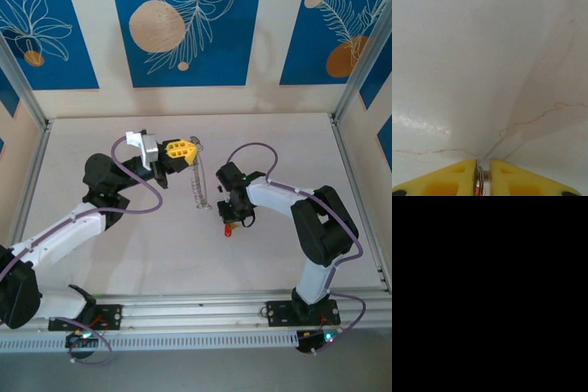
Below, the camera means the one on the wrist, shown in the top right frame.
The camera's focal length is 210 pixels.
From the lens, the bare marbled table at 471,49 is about 3.4 inches away.
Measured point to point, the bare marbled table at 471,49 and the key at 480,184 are 2.7 inches apart.
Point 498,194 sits 2.5 inches from the camera.
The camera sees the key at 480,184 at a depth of 4.2 inches.
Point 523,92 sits 3.5 inches from the camera.
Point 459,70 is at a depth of 3.5 inches.
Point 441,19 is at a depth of 3.2 inches.
